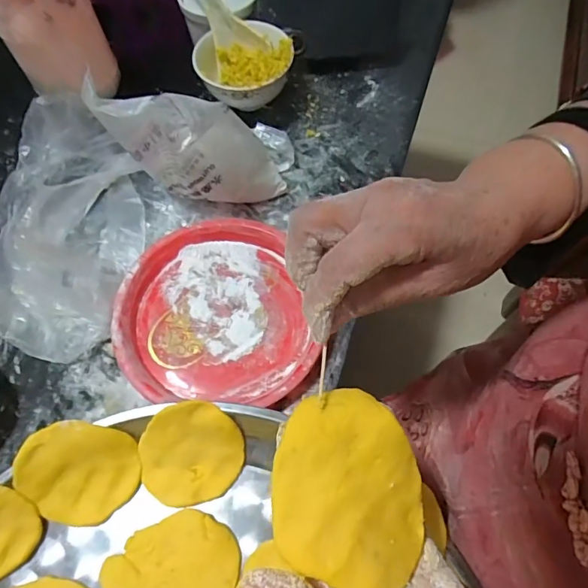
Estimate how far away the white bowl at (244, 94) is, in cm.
53.2
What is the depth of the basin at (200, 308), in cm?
41.3
